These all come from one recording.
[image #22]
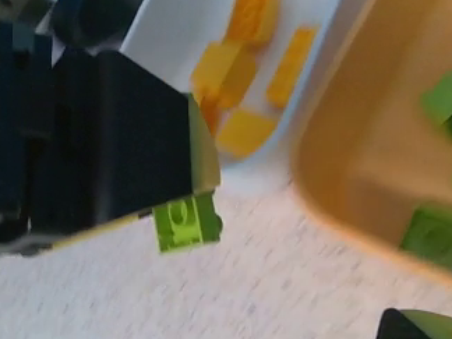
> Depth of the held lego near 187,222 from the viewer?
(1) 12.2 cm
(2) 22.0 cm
(2)
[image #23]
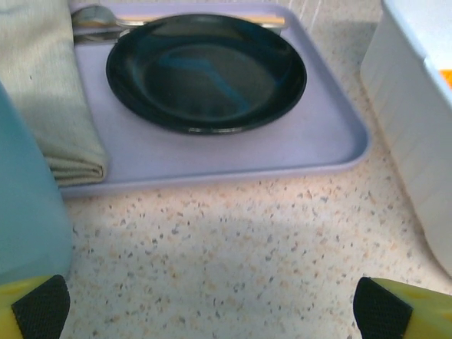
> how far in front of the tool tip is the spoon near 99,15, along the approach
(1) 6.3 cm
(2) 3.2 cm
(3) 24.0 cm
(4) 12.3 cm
(3)
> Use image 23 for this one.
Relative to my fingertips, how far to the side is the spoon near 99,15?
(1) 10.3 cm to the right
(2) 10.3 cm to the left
(2)
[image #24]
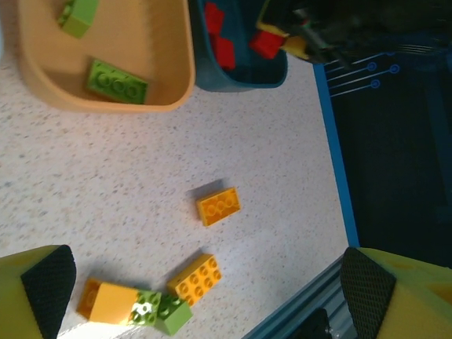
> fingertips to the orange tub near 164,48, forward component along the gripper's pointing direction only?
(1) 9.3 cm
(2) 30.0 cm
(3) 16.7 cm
(2)
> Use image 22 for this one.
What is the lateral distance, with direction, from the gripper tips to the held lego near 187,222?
0.6 cm to the right.
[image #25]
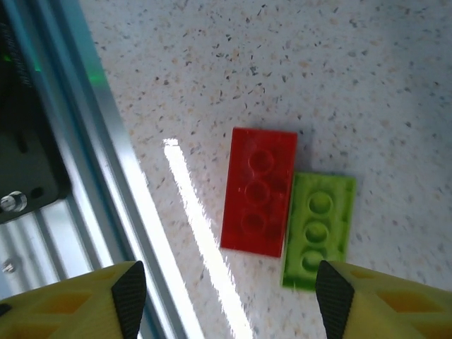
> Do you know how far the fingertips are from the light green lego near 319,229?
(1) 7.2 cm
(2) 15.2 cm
(1)
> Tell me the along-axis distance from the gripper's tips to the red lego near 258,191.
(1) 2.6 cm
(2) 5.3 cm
(2)
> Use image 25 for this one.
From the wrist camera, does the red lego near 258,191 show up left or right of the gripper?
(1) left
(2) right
(2)
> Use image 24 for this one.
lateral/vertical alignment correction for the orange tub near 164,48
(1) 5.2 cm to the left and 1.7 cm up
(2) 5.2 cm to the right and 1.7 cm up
(1)
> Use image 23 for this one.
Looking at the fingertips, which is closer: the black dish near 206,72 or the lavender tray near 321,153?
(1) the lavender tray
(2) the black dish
(1)
